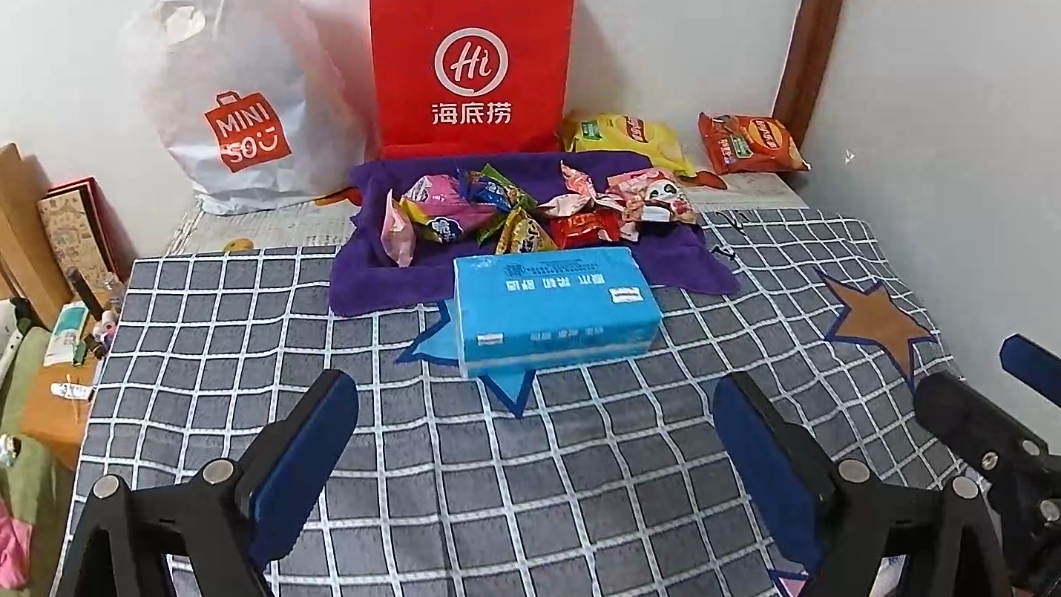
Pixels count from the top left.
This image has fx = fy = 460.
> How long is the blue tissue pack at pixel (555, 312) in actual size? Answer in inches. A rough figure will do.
Roughly 6 in at its longest.
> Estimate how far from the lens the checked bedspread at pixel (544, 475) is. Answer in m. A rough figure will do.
0.29 m or so.
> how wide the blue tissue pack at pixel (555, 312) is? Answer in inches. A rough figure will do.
Maybe 4 in.
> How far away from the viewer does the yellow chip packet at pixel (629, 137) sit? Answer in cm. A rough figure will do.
63 cm.
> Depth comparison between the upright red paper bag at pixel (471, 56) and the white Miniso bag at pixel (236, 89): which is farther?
The upright red paper bag, I'd say.
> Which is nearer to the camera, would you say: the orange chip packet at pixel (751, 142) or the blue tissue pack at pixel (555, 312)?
The blue tissue pack is the nearer one.
